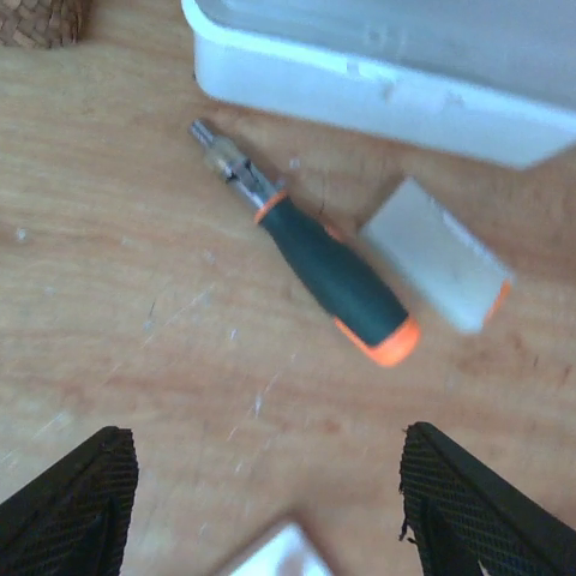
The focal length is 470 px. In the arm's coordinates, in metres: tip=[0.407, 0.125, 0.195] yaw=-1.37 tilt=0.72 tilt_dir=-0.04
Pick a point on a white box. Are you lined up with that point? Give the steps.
White box: pixel (402, 84)
Spot straight below the gripper: (212, 411)
Offset right in the image ≈ 0.095 m
Offset up in the image ≈ 0.175 m
Image right, in the arm's axes = (cos(yaw), sin(yaw)) = (cos(-1.37), sin(-1.37)) = (0.199, -0.980)
Image up, in the arm's axes = (-sin(yaw), cos(yaw)) = (0.980, 0.199)
Move = offset right × image right + offset up × image up = 0.095 × (0.199, -0.980) + 0.175 × (0.980, 0.199) = (0.190, -0.058) m
Target = tip + move = (0.407, 0.125) + (0.190, -0.058) = (0.597, 0.067) m
Distance to move = √(0.190² + (-0.058)²) = 0.199 m
Lined up (within 0.02 m)? 0.199 ≥ 0.02, so no
